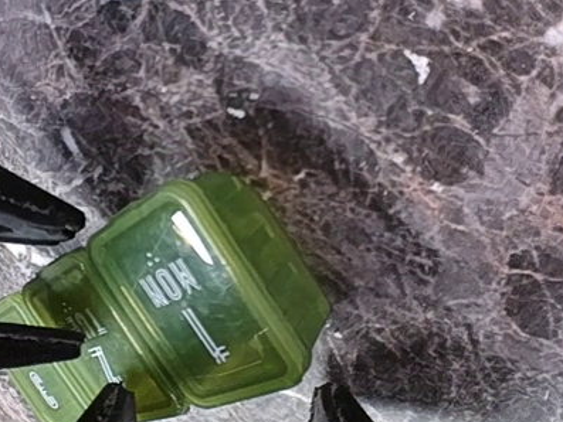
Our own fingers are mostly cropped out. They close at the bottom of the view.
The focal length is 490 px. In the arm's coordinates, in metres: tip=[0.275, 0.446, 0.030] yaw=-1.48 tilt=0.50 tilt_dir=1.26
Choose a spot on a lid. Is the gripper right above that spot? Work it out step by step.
Lid: pixel (173, 268)
Spot straight below the gripper: (253, 365)
Error right in the picture ~ -0.005 m
Error up in the picture ~ 0.037 m
Picture right, in the arm's axes = (cos(yaw), sin(yaw)) = (cos(-1.48), sin(-1.48)) = (0.091, -0.996)
Picture up, in the arm's axes = (-sin(yaw), cos(yaw)) = (0.996, 0.091)
Move = error right * picture right + error up * picture up = -0.005 * (0.091, -0.996) + 0.037 * (0.996, 0.091) = (0.036, 0.008) m
Target = tip + move = (0.275, 0.446) + (0.036, 0.008) = (0.311, 0.454) m
Distance to move = sqrt(0.036**2 + 0.008**2) = 0.037 m
Lined up (within 0.02 m)? 0.037 >= 0.02, so no
